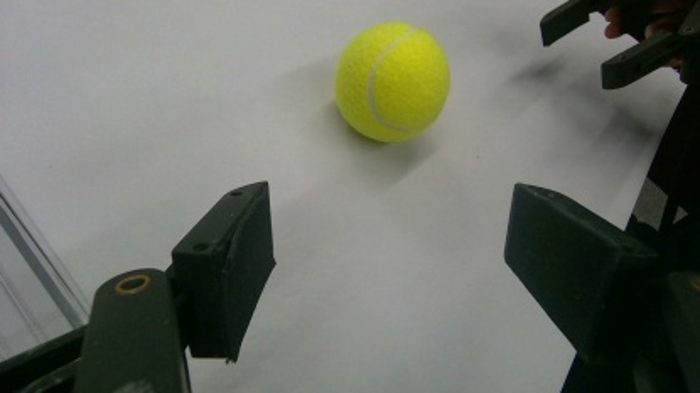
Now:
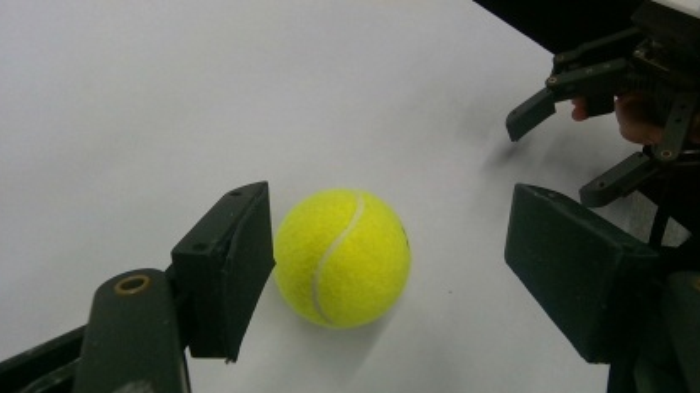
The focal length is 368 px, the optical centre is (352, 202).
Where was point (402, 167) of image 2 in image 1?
hidden
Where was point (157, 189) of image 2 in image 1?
[244, 32]
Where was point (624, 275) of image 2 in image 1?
on the gripper
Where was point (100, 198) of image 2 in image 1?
[201, 27]
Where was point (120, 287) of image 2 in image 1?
on the gripper
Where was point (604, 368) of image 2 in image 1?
hidden
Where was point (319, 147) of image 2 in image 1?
hidden
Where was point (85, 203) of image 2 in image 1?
[189, 28]
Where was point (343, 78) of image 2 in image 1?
out of view
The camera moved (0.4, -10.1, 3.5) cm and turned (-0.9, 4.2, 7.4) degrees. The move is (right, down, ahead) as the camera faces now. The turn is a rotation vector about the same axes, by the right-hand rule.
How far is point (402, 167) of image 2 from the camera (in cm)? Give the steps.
Match in image 1: hidden, so can't triangulate
Depth ≈ 26.9 cm
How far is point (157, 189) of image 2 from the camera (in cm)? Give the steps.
Match in image 1: (244, 32)
Lens distortion: small
Without the rotation = (244, 32) rotated by (0.9, -4.2, -7.4) degrees = (191, 38)
Shift in y = 38 − 189 = -151 px
Pixels from centre = 38 − 202 = -164 px
Depth = (focal length × move down − pixels from centre × move ahead) ÷ shift = (368 × (-10.1) − (-164) × 3.5) ÷ (-151) = (-3716.8 − (-574)) ÷ (-151) = -3142.8 ÷ (-151) = 20.8 cm
